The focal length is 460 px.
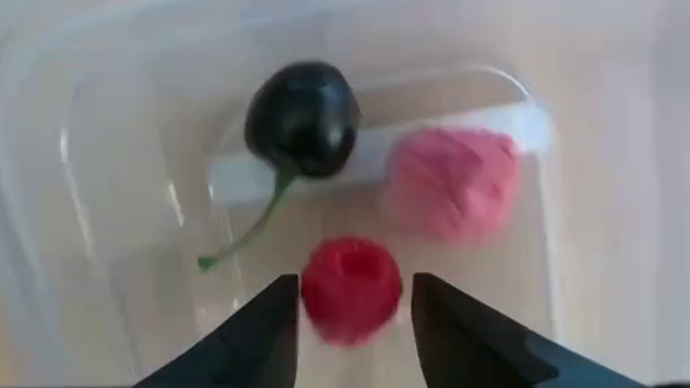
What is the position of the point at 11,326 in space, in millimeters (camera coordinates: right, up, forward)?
(-92, -36, 117)

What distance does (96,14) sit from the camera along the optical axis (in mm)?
99

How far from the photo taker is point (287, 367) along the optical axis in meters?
0.086

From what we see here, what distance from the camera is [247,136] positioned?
0.311 ft

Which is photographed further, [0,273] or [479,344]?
[0,273]

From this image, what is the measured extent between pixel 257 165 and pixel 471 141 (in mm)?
49

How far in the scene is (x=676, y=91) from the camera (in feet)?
0.344

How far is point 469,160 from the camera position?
10.0 centimetres

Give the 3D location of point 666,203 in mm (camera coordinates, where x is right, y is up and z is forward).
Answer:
(74, -2, 111)

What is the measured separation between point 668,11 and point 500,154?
0.044m

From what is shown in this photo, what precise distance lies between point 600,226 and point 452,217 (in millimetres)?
38

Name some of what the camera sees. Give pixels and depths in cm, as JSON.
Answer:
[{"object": "tupperware", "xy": [28, 127], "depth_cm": 10.5}, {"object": "red berry", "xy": [350, 288], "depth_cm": 10.0}]

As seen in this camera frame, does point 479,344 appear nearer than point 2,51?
Yes

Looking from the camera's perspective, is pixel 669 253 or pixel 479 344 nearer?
pixel 479 344

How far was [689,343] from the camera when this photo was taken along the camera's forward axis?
119mm

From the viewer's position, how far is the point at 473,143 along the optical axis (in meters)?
0.102

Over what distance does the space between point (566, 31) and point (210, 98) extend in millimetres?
79

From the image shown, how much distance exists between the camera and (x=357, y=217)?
0.361 ft
